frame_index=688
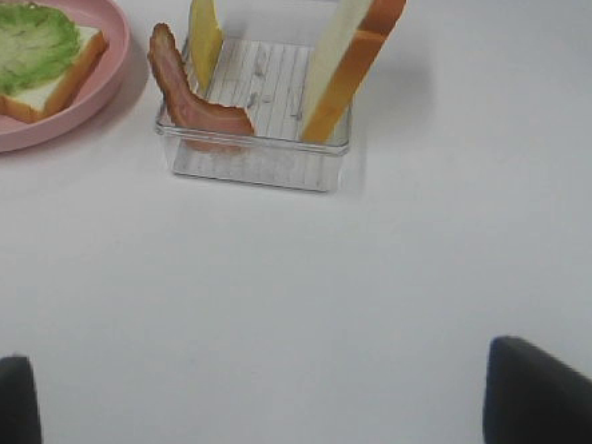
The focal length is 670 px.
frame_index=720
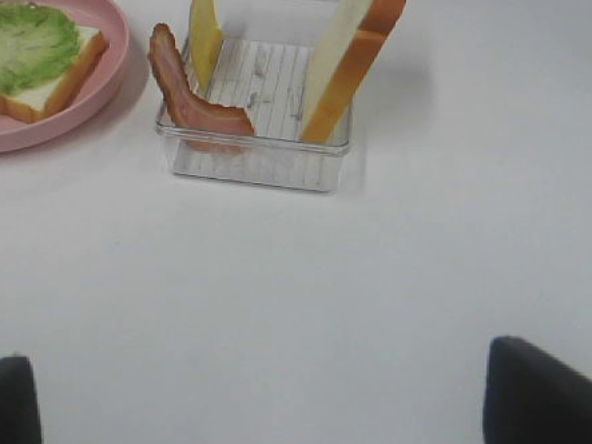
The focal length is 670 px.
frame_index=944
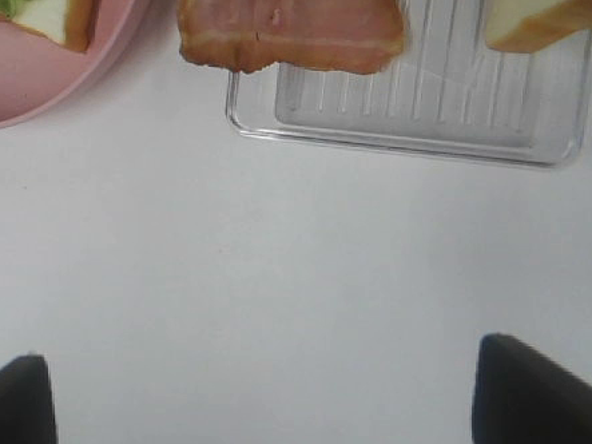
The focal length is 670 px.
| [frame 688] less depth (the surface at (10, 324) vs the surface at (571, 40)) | the surface at (10, 324) |
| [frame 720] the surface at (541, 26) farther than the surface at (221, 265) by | 19.1 cm |
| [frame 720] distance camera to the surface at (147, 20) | 59.8 cm |
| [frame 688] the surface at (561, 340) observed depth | 41.1 cm |
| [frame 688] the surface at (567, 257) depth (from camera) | 45.2 cm |
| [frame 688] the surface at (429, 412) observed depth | 37.5 cm |
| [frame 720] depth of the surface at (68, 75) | 50.7 cm |
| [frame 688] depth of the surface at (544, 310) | 42.3 cm |
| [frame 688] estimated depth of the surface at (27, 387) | 11.2 cm |
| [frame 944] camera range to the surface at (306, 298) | 32.0 cm |
